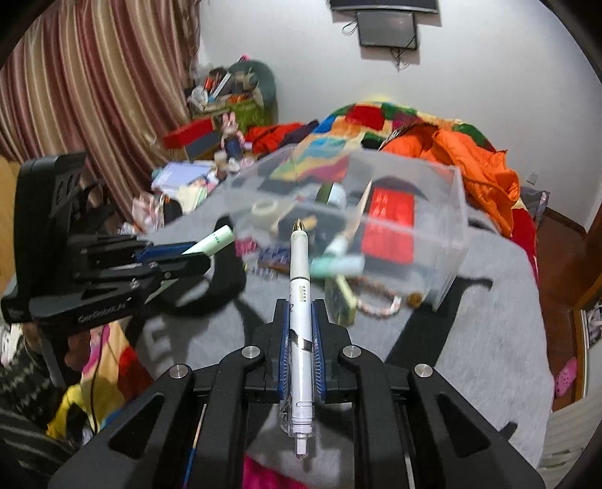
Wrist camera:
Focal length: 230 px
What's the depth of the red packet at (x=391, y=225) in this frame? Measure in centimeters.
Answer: ~16.1cm.
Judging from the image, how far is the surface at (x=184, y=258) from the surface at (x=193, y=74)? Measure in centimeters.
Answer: ~228.2cm.
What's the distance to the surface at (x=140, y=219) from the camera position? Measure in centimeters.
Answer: ~78.8cm.
